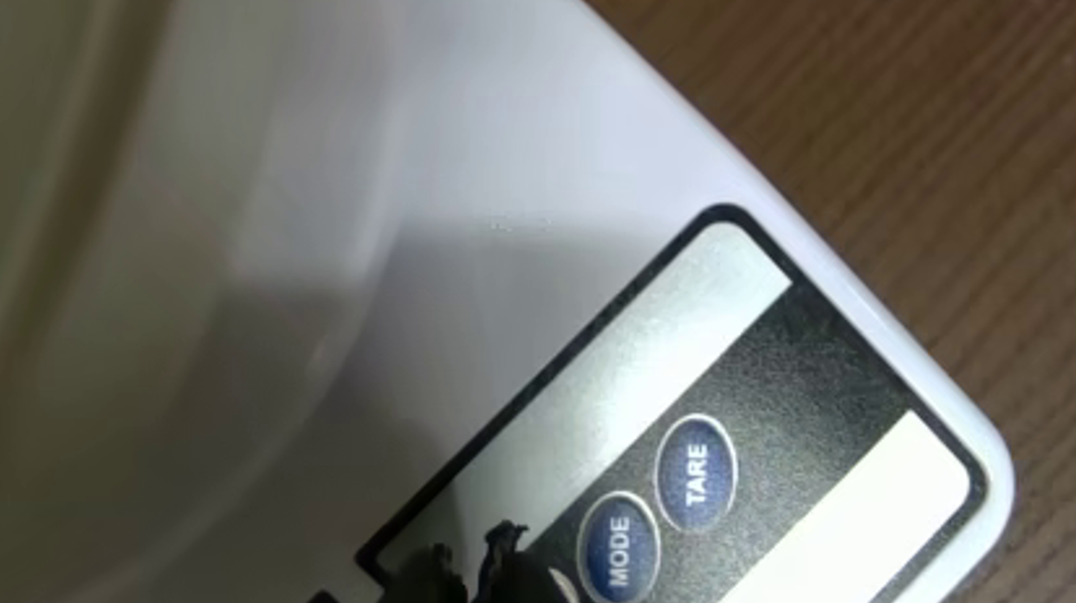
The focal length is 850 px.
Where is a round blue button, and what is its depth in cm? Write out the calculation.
Pixel: (692, 456)
Edges: (696, 414), (696, 528)
Size in pixels = 528 - 414 = 114 px
True size ~ 1.5 cm
Depth = focal length * true size / size in pixels = 850 * 1.5 / 114 = 11.2 cm
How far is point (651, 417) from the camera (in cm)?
11.1
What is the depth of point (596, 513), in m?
0.111
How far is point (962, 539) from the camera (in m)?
0.114
